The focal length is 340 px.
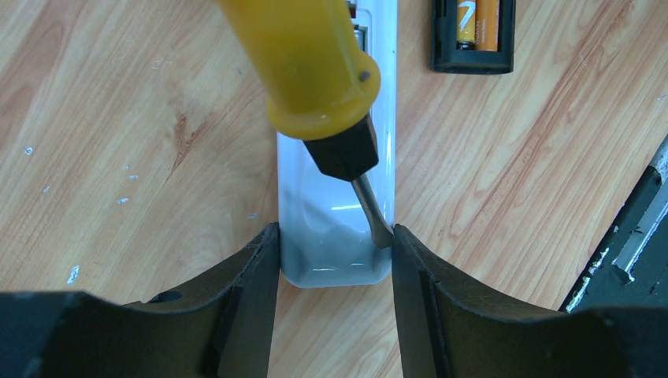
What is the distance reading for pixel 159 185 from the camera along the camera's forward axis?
145 millimetres

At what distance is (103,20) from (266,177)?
0.090 meters

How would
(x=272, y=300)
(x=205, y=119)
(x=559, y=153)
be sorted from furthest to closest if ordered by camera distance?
(x=559, y=153) > (x=205, y=119) > (x=272, y=300)

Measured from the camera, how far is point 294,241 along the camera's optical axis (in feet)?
0.451

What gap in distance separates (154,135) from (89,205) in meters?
0.040

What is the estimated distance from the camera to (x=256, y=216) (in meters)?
0.152

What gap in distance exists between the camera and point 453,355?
0.074 meters

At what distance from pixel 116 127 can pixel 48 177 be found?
34 millimetres

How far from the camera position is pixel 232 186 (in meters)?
0.149

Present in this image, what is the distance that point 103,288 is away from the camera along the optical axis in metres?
0.145

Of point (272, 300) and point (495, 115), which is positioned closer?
point (272, 300)

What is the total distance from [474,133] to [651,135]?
100 mm

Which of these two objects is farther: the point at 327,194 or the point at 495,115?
the point at 495,115

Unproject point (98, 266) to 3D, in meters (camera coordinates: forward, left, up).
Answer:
(0.144, 0.104, -0.032)

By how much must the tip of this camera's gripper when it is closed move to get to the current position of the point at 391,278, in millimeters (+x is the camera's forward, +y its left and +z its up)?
(1, -24, -21)

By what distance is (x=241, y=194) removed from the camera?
0.150m

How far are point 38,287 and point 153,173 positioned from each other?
0.067 metres

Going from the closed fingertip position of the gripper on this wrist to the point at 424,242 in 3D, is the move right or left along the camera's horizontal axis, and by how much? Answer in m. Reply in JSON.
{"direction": "right", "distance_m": 0.042}

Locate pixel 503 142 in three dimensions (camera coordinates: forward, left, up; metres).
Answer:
(0.166, -0.080, 0.024)

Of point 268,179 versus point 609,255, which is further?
point 609,255

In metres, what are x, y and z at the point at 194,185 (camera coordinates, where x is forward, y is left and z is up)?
(0.147, 0.063, 0.003)

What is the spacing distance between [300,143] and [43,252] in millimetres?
117

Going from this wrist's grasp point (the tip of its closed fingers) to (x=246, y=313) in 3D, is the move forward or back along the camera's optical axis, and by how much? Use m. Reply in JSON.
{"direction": "back", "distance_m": 0.062}

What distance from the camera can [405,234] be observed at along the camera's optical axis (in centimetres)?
13.3

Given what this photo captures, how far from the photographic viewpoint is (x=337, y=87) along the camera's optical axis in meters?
0.050

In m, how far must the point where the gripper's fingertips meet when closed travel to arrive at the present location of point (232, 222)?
0.046

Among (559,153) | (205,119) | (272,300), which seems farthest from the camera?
(559,153)
